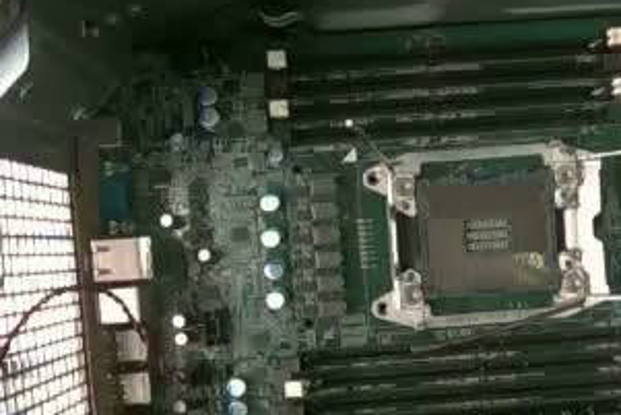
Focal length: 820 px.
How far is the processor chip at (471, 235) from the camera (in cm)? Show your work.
True span ~ 5.8 cm
Edges: (420, 238), (554, 231)
Apparent span = sqrt((554 - 420)**2 + (238 - 231)**2) = 134 px
Depth = focal length * true span / apparent span = 820 * 5.8 / 134 = 35.5 cm
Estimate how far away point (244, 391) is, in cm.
34.4
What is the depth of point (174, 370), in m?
0.347
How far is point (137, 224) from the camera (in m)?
0.346
